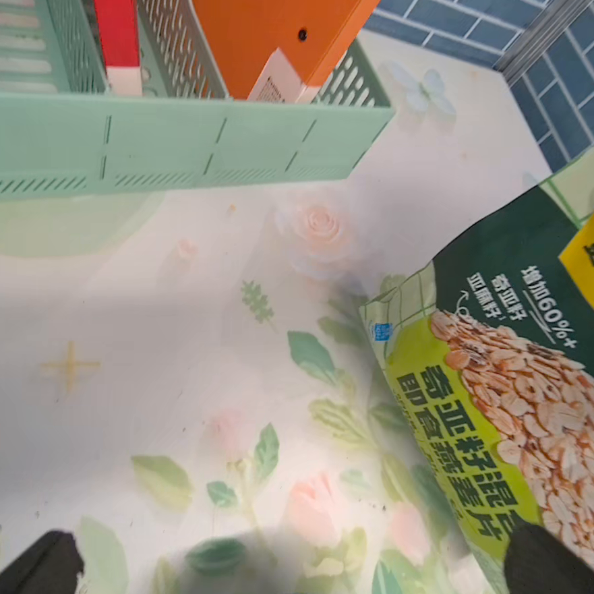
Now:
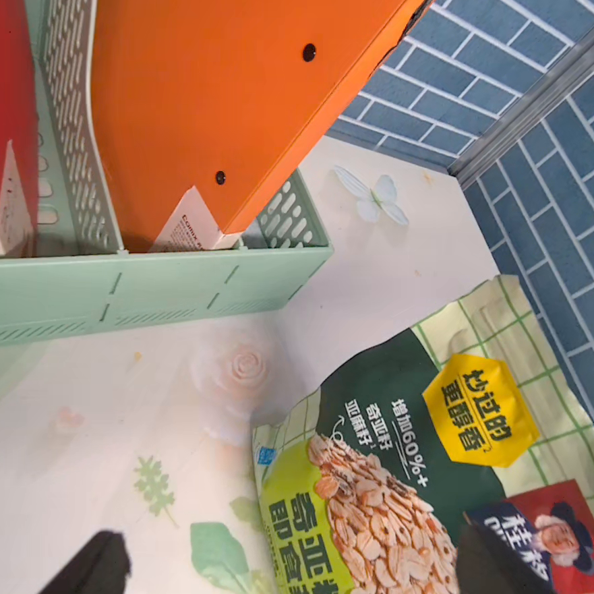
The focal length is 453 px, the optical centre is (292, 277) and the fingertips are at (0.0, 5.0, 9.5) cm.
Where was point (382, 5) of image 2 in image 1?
out of view
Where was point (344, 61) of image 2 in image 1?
out of view
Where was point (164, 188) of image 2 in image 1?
[252, 53]
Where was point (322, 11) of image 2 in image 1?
out of view
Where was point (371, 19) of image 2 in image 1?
out of view
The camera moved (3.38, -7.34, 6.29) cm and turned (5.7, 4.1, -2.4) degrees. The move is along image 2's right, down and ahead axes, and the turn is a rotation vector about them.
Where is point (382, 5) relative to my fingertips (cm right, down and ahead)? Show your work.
In image 1: out of view, so can't triangulate
Depth ~ 20.3 cm
Right of the camera ~ 4.0 cm
Down from the camera ~ -11.4 cm
From the fingertips = (right, down, depth) - fingertips = (4.0, -11.4, 20.3) - (0.0, 5.0, 9.5) = (4.0, -16.4, 10.8) cm
Would closing now pinch that exact spot? no
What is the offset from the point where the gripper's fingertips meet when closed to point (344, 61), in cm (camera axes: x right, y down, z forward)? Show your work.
In image 1: out of view, so can't triangulate
Depth ~ 21.9 cm
Right of the camera ~ 2.5 cm
Down from the camera ~ -9.8 cm
From the fingertips = (right, down, depth) - fingertips = (2.5, -9.8, 21.9) - (0.0, 5.0, 9.5) = (2.5, -14.8, 12.4) cm
Would closing now pinch that exact spot? no
